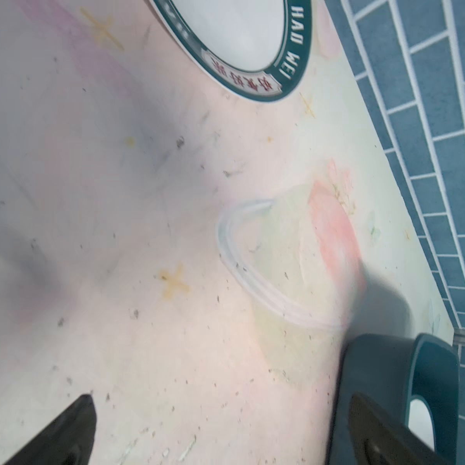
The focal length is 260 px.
The fingertips would come level with the top plate at (x=247, y=39) after a forward move of 7.6 inches.
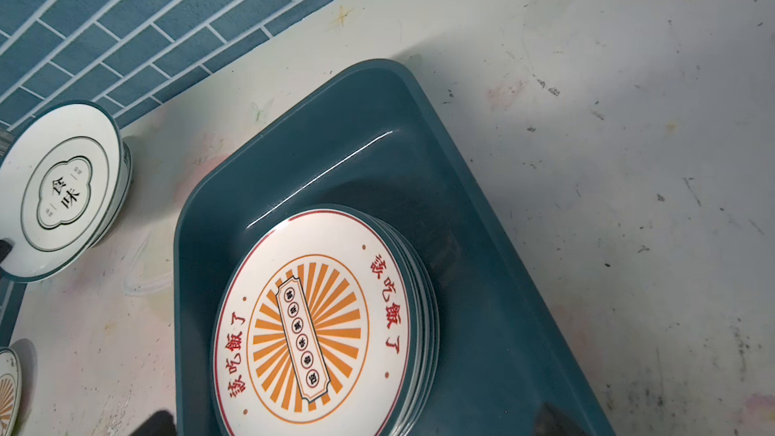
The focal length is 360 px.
The fingertips would come level with the top plate at (x=48, y=200) after a forward move of 11.8 inches.
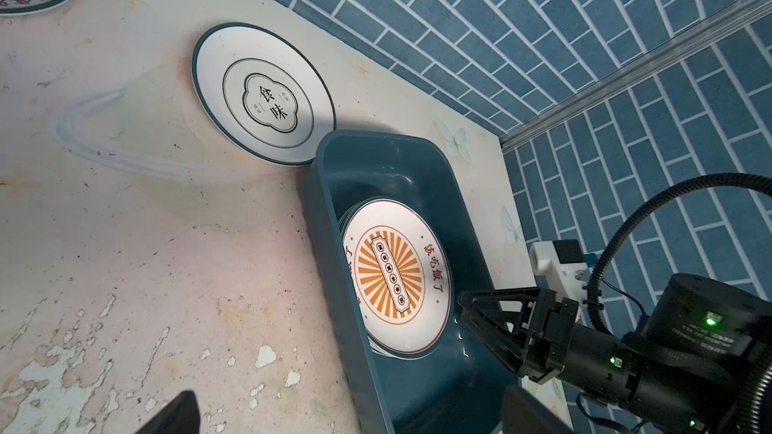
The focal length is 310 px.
The fingertips would come level with the top plate at (x=264, y=96) after a forward move of 13.8 inches.
